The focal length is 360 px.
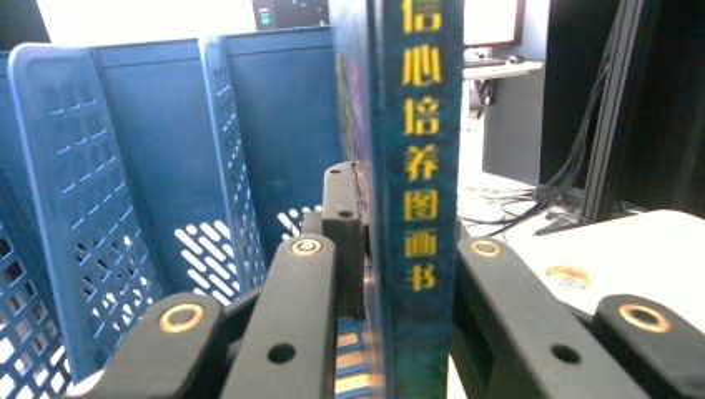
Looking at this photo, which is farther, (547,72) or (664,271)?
(547,72)

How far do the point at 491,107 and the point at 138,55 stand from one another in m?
2.004

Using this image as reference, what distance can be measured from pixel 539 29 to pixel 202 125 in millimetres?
1723

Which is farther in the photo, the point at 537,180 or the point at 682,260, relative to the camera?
the point at 537,180

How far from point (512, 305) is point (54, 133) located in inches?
8.97

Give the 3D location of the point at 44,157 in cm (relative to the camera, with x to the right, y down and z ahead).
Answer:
(-15.1, -2.1, 17.5)

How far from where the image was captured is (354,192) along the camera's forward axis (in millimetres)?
103

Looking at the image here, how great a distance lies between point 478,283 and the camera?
0.218 feet

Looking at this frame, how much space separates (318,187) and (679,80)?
56.82 inches

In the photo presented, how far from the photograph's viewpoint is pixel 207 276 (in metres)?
0.308

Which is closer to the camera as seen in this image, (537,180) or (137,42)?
(137,42)

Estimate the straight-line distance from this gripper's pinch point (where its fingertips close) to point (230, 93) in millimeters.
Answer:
176

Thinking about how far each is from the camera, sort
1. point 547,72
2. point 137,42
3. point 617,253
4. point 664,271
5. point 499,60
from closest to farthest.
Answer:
point 137,42 < point 664,271 < point 617,253 < point 547,72 < point 499,60

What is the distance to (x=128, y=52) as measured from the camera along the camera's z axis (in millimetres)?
239

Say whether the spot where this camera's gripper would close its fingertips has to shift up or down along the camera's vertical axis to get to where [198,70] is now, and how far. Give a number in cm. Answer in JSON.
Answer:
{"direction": "up", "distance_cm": 8.5}

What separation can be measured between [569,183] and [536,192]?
22.6cm

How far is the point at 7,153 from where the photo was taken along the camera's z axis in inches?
9.61

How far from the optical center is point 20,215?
0.856 ft

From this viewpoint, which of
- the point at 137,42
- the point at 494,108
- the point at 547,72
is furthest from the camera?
the point at 494,108

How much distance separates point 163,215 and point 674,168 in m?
1.569

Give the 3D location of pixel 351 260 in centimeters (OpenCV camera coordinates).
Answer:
(0.0, 1.5, 9.0)

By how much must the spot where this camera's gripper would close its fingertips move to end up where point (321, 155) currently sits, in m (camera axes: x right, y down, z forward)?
(-0.029, -0.031, 0.180)

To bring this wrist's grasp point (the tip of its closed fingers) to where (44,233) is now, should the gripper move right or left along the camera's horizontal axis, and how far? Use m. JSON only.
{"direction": "left", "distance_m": 0.150}

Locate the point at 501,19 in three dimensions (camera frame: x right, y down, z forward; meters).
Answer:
(0.690, -0.838, 1.663)

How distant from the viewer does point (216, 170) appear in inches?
10.89

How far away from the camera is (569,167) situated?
1637 millimetres

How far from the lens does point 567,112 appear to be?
1556mm
